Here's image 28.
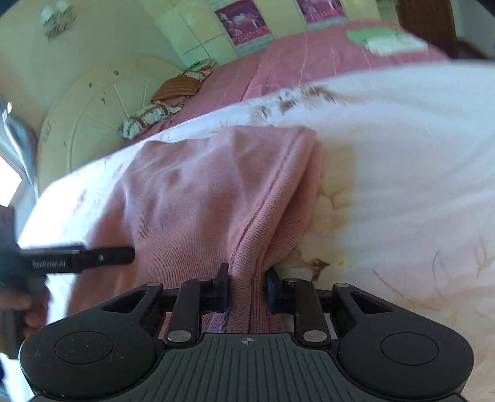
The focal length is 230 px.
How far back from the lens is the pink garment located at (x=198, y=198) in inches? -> approximately 6.7 inches
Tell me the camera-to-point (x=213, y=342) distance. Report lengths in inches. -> approximately 2.2 inches
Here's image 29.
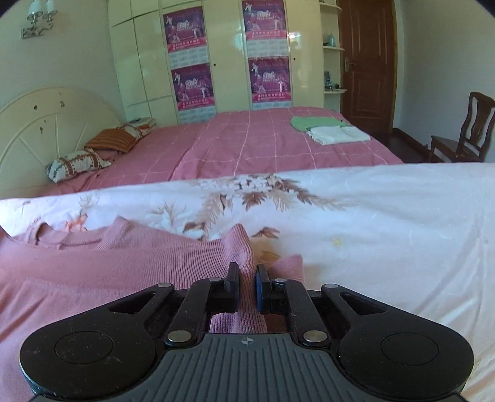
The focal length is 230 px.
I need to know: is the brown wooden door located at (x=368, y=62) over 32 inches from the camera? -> yes
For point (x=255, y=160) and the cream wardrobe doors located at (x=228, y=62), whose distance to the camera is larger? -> the cream wardrobe doors located at (x=228, y=62)
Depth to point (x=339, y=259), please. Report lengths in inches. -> approximately 6.5 inches
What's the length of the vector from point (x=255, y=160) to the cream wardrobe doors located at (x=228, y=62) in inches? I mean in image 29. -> approximately 59.8 inches
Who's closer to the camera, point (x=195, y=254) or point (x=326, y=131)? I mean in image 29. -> point (x=195, y=254)
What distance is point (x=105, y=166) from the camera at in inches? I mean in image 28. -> approximately 19.9 inches
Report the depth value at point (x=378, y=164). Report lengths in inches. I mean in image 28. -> approximately 6.3 inches
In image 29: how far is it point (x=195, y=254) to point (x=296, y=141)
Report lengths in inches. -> approximately 37.8 inches
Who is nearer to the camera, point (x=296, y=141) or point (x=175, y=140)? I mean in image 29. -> point (x=296, y=141)
